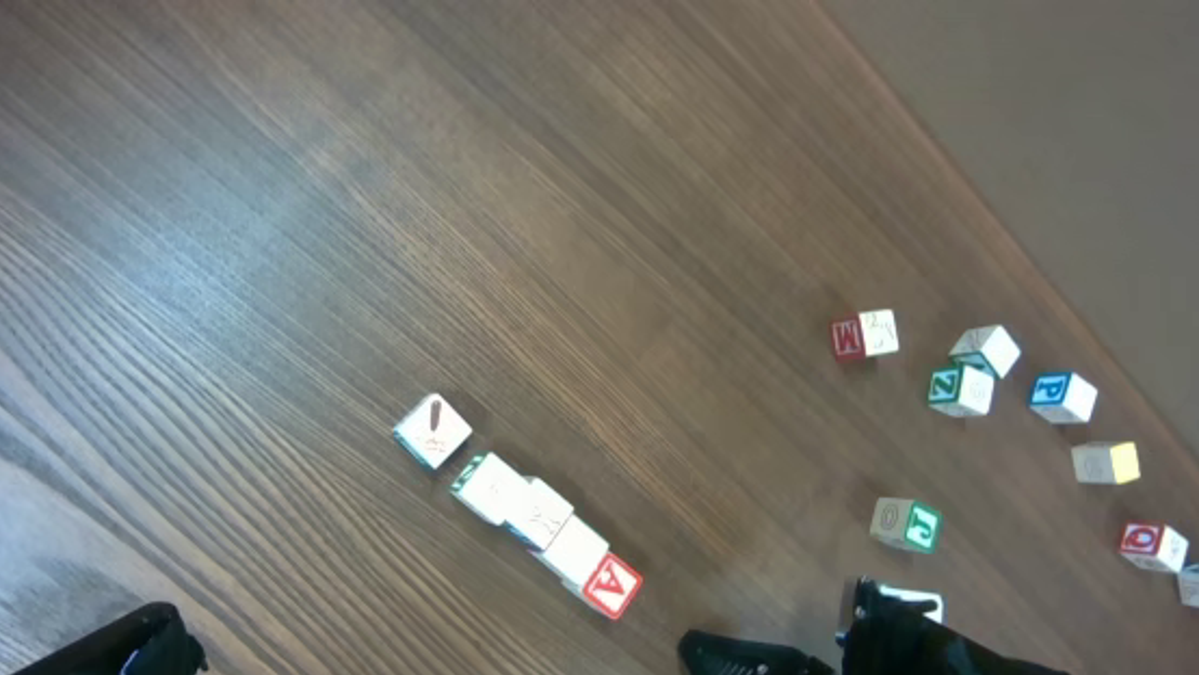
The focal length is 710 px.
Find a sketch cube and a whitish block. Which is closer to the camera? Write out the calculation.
Sketch cube: pixel (962, 386), depth ≈ 50.7 cm
Whitish block: pixel (433, 431), depth ≈ 38.2 cm
Compare the depths: 38.2 < 50.7
Answer: whitish block
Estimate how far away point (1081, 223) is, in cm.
60.2
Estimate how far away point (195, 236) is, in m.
0.38
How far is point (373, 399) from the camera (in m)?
0.40
